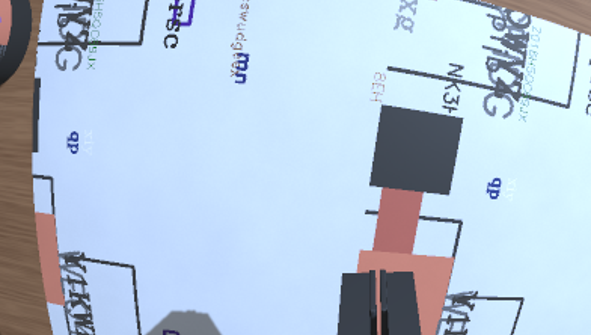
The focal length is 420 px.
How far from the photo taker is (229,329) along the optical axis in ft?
0.571

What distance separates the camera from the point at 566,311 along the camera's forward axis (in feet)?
0.549

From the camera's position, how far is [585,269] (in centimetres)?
16.3

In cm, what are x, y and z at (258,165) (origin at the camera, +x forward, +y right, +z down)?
(16.1, -1.4, -0.1)

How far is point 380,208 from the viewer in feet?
0.530

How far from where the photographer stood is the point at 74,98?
0.521 feet

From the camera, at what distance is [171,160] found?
0.530 feet

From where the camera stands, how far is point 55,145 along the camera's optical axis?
0.162 metres

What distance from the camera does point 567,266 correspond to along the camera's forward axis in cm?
16.3

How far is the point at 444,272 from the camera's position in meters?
0.166

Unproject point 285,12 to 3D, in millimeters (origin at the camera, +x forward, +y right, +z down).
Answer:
(150, -5, -57)

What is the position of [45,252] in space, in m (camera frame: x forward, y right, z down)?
(0.171, -0.118, 0.035)
